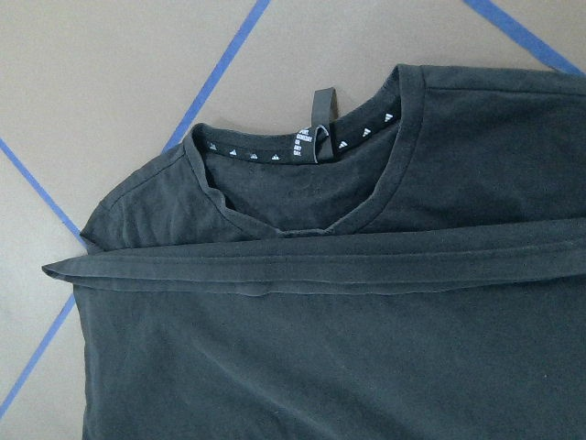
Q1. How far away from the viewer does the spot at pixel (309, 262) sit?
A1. 13.4 inches

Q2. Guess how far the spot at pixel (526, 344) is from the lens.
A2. 11.3 inches

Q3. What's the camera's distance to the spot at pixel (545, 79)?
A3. 10.5 inches

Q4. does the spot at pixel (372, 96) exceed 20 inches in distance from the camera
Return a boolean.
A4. false

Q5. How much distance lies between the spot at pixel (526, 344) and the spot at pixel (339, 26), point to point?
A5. 10.4 inches

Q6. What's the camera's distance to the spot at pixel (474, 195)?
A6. 11.6 inches

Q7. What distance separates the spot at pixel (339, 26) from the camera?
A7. 12.5 inches

